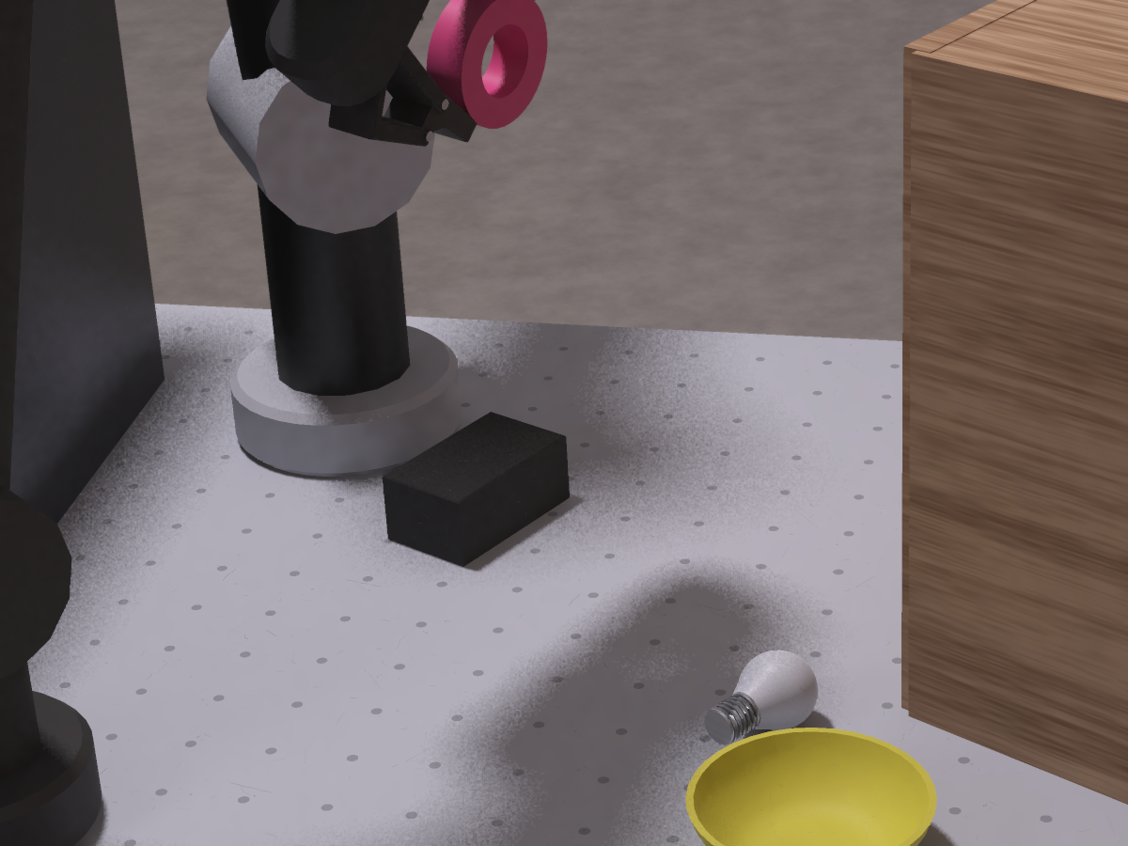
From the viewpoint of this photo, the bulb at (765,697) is 1.2 m away.
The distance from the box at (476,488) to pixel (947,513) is 0.3 m.
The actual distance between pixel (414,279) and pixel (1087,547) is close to 2.4 m.
